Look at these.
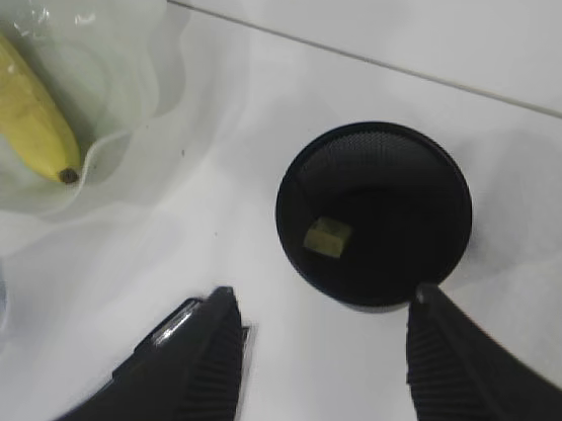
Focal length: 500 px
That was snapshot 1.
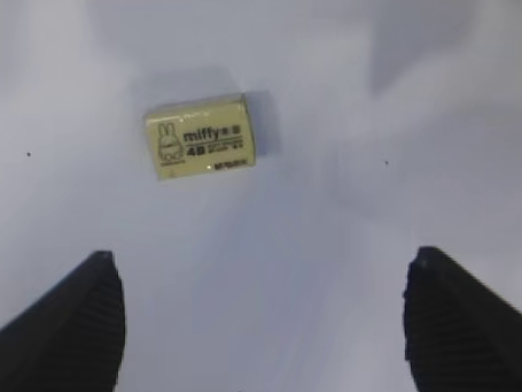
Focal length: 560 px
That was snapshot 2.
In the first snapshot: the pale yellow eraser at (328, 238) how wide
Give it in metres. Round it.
Approximately 0.02m
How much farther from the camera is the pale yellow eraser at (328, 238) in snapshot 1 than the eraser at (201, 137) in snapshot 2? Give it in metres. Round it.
0.10m
